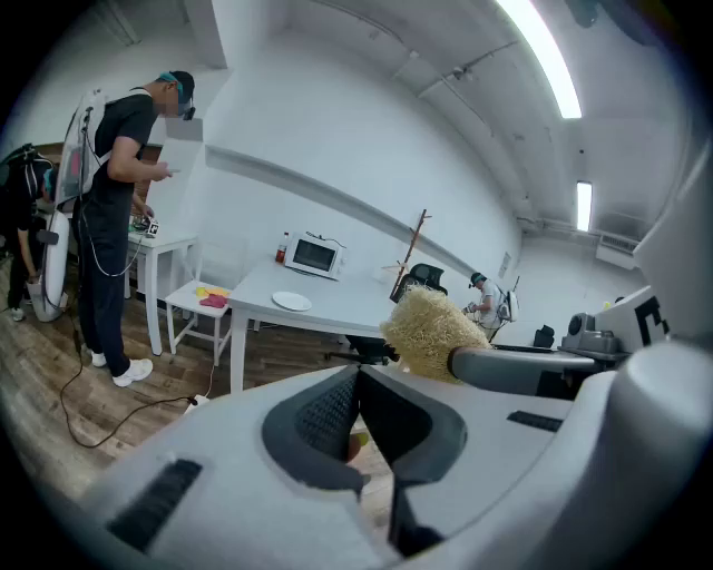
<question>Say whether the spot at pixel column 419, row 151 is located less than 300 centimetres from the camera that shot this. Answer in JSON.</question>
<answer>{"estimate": true}</answer>
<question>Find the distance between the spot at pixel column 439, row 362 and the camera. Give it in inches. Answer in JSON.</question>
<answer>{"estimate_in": 4.5}</answer>
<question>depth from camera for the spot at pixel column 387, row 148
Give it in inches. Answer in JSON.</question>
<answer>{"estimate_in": 55.0}</answer>
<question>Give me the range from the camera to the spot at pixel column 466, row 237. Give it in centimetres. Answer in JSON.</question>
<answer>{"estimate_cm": 216.8}</answer>
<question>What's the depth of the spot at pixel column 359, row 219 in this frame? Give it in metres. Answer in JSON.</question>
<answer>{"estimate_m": 1.653}</answer>
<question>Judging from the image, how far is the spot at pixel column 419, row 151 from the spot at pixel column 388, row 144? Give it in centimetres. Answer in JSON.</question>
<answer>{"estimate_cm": 41.2}</answer>
